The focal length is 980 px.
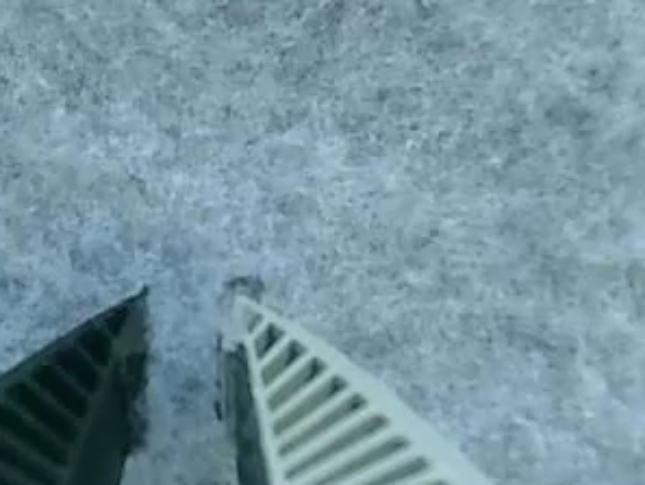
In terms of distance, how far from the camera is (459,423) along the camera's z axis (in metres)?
0.135

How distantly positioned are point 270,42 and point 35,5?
0.110ft

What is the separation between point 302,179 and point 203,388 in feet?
0.103

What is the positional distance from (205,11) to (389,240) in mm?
40

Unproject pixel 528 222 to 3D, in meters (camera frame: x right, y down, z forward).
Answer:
(0.027, -0.003, 0.135)

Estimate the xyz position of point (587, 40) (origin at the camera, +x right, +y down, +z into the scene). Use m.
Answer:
(0.035, -0.027, 0.135)

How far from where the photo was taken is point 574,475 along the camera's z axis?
0.445 ft

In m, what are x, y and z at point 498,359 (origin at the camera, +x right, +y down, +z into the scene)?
(0.023, 0.015, 0.135)

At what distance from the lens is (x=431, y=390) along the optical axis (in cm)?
13.5

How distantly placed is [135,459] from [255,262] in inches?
1.24

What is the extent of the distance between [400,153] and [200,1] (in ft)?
0.113

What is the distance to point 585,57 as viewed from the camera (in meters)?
0.135

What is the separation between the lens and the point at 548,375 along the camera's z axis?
135mm

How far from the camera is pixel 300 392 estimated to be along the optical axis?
0.365ft

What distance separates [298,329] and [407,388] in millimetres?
21

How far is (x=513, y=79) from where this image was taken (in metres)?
0.134

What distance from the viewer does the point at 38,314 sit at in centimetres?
13.3

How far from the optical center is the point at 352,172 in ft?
0.439
